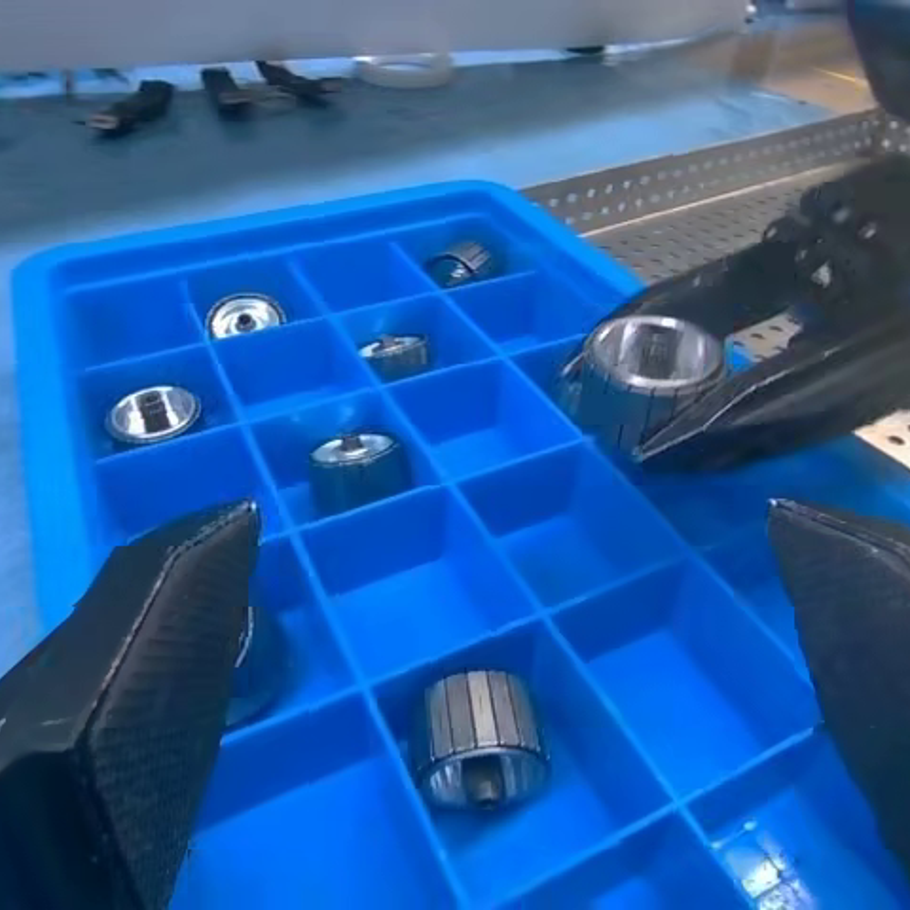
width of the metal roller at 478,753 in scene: 0.03 m
